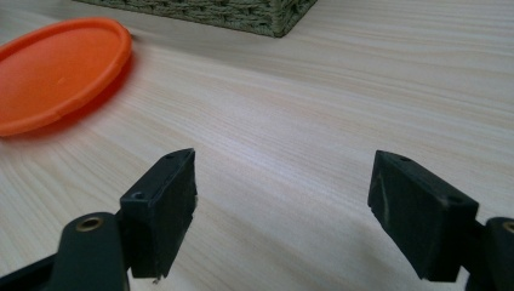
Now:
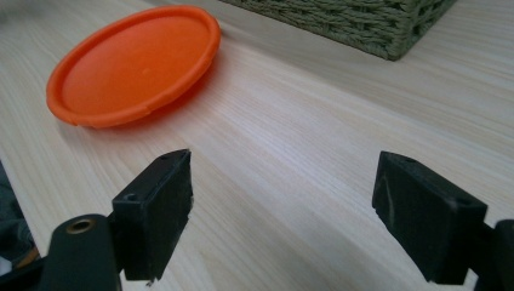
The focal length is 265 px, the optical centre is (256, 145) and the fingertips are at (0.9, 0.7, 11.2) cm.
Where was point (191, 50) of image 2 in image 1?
[105, 57]
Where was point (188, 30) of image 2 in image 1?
[102, 40]
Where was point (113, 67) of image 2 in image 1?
[25, 81]
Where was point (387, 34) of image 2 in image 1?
[266, 14]
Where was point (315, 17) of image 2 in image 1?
[211, 11]
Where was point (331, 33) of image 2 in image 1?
[228, 23]
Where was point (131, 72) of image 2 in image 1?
[44, 82]
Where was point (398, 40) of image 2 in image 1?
[275, 18]
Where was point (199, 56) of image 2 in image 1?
[111, 60]
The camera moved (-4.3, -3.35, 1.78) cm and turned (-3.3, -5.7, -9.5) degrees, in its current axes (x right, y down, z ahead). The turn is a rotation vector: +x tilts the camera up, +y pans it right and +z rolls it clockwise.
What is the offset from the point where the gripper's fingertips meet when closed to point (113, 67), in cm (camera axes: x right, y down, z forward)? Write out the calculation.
In image 1: (25, 81)
Lens distortion: small
With the camera's turn undone = (25, 81) rotated by (3.3, 5.7, 9.5) degrees = (78, 37)
Parallax in x = 78 - 113 = -35 px
Pixels from centre = 78 - 256 = -178 px
Depth = (focal length × move right - pixels from centre × move ahead) / parallax = (265 × (-4.3) - (-178) × 1.78) / (-35) = (-1139.5 - (-316.84)) / (-35) = -822.66 / (-35) = 23.5 cm
Right of the camera = (x - centre x) × depth / focal length = (113 - 256) × 23.5 / 265 = -12.7 cm
Down from the camera = (y - centre y) × depth / focal length = (67 - 145) × 23.5 / 265 = -6.9 cm
From the fingertips = (right, down, depth) - fingertips = (-12.7, -6.9, 23.5) - (0.9, 0.7, 11.2) = (-13.6, -7.6, 12.3) cm
Between the fingers? no
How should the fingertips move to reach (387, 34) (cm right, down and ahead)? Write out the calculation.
In image 1: (266, 14)
Lens distortion: small
With the camera's turn undone = (266, 14) rotated by (3.3, 5.7, 9.5) degrees = (317, -2)
Parallax in x = 317 - 387 = -70 px
Pixels from centre = 317 - 256 = 61 px
Depth = (focal length × move right - pixels from centre × move ahead) / parallax = (265 × (-4.3) - 61 × 1.78) / (-70) = (-1139.5 - 108.58) / (-70) = -1248.08 / (-70) = 17.8 cm
Right of the camera = (x - centre x) × depth / focal length = (387 - 256) × 17.8 / 265 = 8.8 cm
Down from the camera = (y - centre y) × depth / focal length = (34 - 145) × 17.8 / 265 = -7.5 cm
From the fingertips = (right, down, depth) - fingertips = (8.8, -7.5, 17.8) - (0.9, 0.7, 11.2) = (7.9, -8.2, 6.6) cm
Between the fingers? no
